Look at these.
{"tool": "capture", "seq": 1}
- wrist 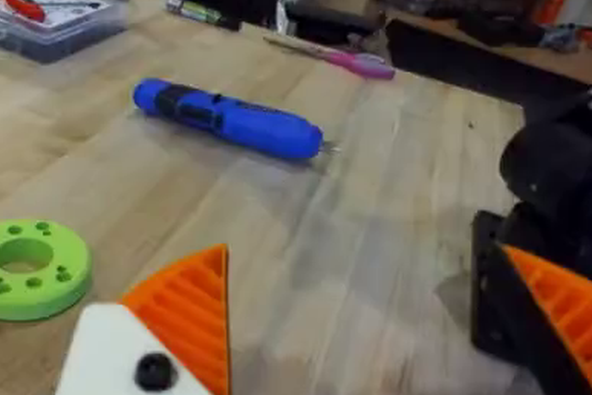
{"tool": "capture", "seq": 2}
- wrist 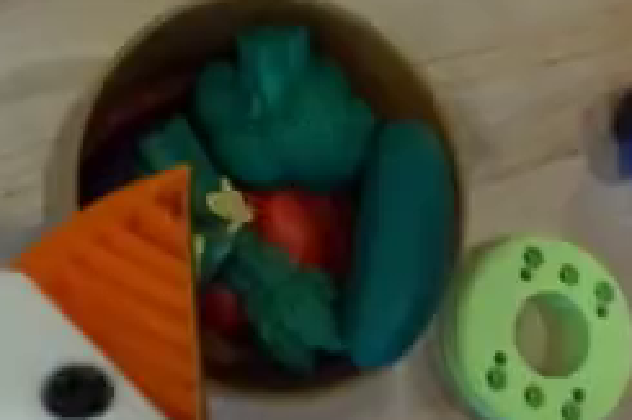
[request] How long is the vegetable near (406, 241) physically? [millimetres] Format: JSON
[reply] {"answer_mm": 87}
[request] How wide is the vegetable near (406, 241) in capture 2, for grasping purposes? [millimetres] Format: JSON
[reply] {"answer_mm": 34}
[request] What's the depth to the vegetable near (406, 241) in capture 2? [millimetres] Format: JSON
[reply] {"answer_mm": 308}
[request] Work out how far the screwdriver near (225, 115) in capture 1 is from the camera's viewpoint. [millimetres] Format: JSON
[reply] {"answer_mm": 577}
